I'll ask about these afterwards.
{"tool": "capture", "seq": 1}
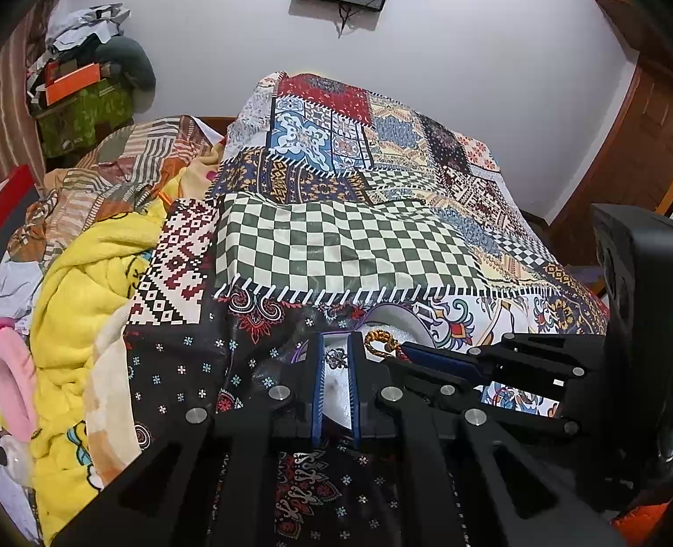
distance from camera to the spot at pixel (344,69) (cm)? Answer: 106.5
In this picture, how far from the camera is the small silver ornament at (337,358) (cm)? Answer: 16.8
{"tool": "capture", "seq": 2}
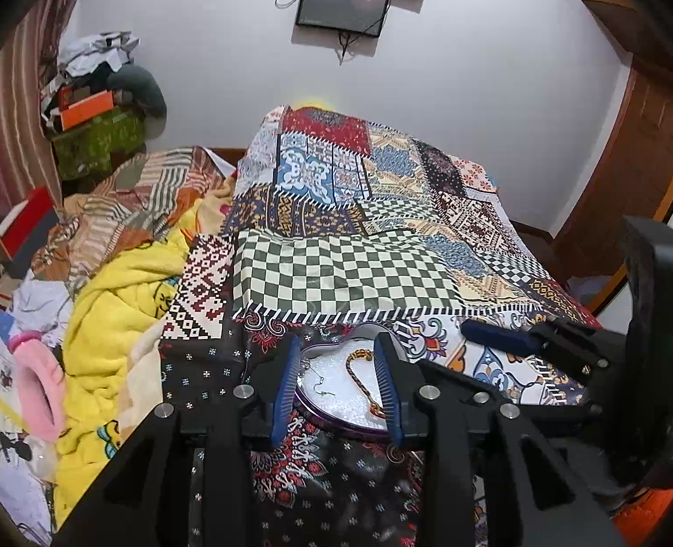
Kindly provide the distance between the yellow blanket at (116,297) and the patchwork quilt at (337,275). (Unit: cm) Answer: 29.1
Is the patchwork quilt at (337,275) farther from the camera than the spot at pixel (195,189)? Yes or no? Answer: No.
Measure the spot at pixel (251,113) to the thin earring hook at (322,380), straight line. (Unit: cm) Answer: 145.2
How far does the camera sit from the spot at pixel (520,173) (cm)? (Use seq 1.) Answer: 154.1
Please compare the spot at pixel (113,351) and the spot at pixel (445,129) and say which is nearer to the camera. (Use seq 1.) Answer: spot at pixel (113,351)
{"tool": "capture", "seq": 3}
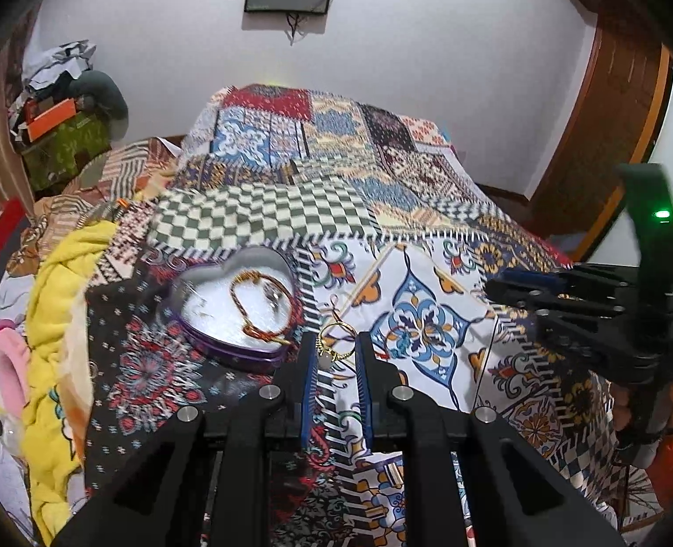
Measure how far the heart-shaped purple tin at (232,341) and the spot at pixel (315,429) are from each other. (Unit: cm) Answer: 8.1
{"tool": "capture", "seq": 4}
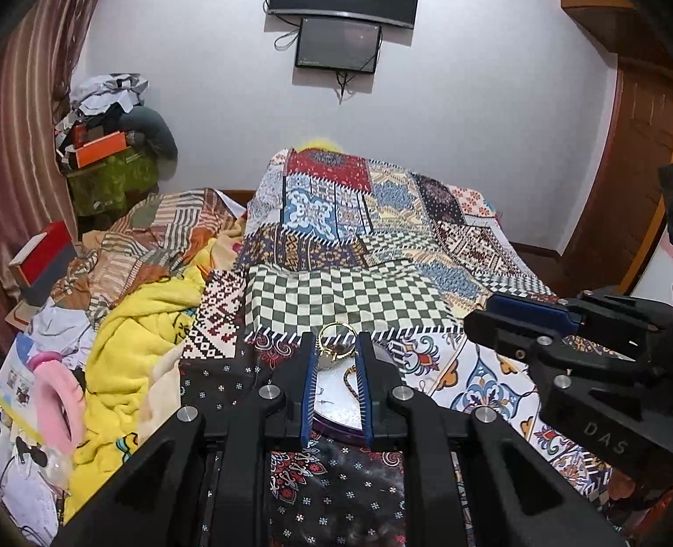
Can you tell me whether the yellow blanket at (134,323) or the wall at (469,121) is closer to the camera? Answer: yellow blanket
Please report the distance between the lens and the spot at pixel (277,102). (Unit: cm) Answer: 119.6
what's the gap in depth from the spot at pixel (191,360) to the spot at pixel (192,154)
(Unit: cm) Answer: 107.4
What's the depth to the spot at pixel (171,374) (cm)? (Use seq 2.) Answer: 20.1
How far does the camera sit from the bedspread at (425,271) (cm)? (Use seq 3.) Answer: 26.4
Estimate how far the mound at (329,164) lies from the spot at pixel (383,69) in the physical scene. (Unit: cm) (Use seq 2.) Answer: 96.6
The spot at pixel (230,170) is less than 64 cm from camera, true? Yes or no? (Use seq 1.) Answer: Yes.
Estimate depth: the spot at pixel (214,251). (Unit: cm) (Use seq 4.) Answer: 52.5
